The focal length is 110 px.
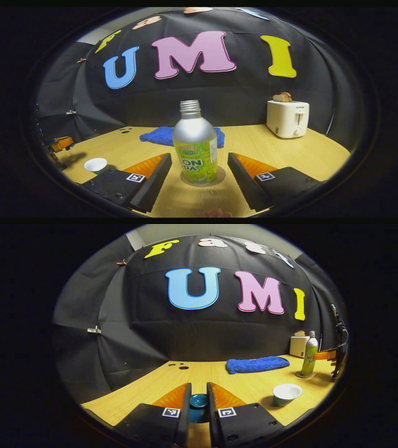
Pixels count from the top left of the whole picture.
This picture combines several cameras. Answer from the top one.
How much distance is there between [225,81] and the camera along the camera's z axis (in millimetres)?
468

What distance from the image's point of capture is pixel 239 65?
0.432 metres

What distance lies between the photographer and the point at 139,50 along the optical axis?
447 millimetres

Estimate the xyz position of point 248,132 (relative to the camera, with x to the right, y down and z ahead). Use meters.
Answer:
(0.220, 0.102, 0.448)

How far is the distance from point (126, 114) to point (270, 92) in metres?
0.827

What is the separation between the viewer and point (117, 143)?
1.360 ft

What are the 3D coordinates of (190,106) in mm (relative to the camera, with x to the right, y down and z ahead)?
(-12, -9, 165)

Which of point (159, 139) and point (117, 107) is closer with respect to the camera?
point (159, 139)

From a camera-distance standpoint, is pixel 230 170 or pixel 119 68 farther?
pixel 119 68

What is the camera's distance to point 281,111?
323 mm

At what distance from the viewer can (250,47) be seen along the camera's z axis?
389 millimetres

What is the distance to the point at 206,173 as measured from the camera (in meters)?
0.170

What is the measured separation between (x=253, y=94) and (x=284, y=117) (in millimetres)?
209

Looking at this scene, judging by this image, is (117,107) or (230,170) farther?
(117,107)

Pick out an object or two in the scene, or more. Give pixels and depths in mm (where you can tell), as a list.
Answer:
- teacup (95, 165)
- coaster (218, 176): 204 mm
- towel (160, 135): 447 mm
- water bottle (195, 150)
- toaster (287, 119): 306 mm

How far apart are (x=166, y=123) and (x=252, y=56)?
0.599 m

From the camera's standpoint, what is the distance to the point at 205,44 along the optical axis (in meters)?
0.411

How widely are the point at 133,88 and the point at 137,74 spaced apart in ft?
0.295
